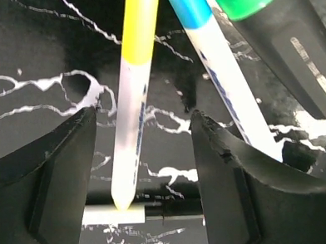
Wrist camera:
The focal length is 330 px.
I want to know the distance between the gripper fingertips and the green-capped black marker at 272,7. 72 mm
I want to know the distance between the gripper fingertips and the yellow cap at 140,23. 48 mm
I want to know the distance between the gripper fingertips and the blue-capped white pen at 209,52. 43 mm
